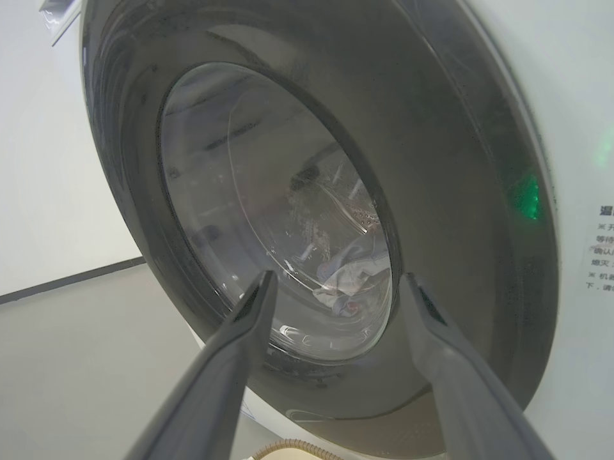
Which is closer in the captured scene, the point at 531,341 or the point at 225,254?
the point at 531,341

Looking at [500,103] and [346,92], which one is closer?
[500,103]

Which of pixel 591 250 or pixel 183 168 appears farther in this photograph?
pixel 183 168

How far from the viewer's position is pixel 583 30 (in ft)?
0.347

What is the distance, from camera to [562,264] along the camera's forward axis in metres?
0.146

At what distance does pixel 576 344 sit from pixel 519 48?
0.514ft

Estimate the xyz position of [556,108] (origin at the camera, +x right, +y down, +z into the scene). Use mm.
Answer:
(105, -51, 122)

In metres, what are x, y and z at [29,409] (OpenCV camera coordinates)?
(-0.702, 0.456, 0.801)

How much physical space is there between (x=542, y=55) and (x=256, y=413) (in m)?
0.633

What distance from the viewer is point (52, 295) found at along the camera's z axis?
1.431 metres

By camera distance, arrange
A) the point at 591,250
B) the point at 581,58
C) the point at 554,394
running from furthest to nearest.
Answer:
the point at 554,394 → the point at 591,250 → the point at 581,58

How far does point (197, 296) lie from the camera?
16.37 inches

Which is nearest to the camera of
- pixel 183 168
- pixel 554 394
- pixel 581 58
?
pixel 581 58

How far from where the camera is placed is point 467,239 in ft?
0.443

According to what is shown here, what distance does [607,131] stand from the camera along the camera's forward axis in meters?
0.114

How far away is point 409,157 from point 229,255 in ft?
1.044

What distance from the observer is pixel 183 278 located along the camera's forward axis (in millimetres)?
416

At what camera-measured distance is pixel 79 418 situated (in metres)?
0.741

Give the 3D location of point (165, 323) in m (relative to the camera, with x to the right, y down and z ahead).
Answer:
(-0.447, 0.298, 1.022)

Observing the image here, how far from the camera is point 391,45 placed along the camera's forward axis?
12.1 centimetres

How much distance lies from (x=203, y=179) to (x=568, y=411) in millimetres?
380

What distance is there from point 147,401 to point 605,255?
879 mm

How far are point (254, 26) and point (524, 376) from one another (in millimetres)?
229
